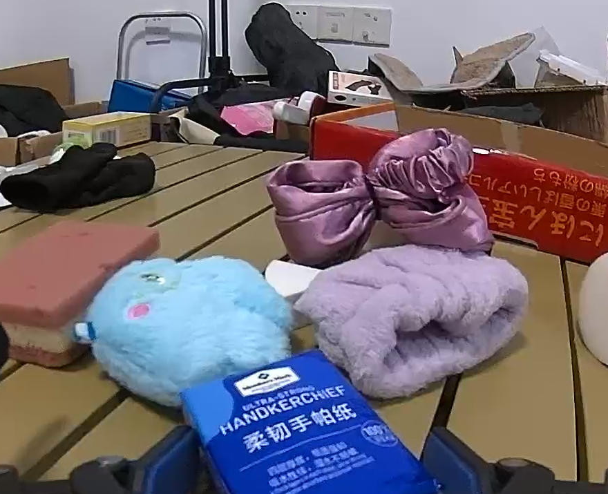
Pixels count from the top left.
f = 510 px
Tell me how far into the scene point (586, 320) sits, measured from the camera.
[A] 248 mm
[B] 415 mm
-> [A] 248 mm
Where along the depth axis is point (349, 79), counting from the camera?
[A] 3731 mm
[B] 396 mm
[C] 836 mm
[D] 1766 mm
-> [C] 836 mm
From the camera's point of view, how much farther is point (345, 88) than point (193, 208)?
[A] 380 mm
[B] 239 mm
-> [A] 380 mm
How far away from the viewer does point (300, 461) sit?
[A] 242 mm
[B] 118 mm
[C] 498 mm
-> [B] 118 mm
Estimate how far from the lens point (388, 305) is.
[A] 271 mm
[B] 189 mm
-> [B] 189 mm
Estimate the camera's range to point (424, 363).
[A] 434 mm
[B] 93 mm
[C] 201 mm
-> [C] 201 mm
